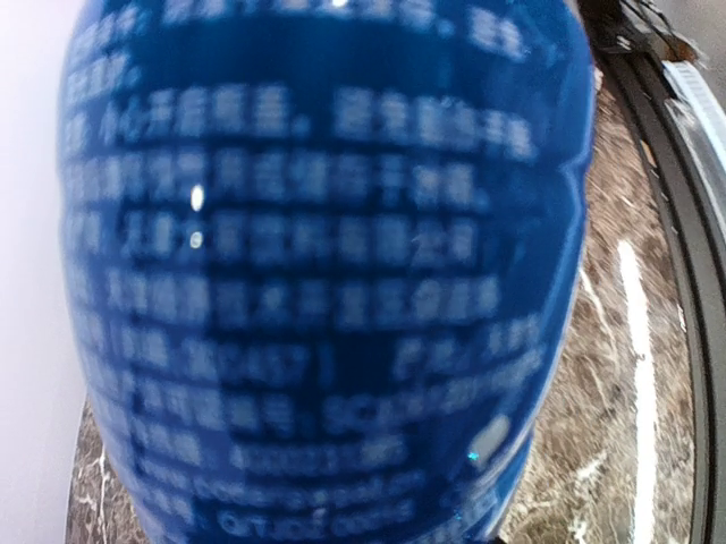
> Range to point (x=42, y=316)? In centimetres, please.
approximately 44.6 centimetres
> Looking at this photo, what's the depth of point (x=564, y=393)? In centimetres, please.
approximately 24.0 centimetres
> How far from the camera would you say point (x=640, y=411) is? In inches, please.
approximately 8.2 inches
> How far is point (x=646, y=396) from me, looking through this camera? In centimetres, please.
approximately 21.0 centimetres
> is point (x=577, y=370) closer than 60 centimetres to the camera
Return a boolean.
true
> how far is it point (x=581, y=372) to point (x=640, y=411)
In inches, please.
approximately 2.2 inches
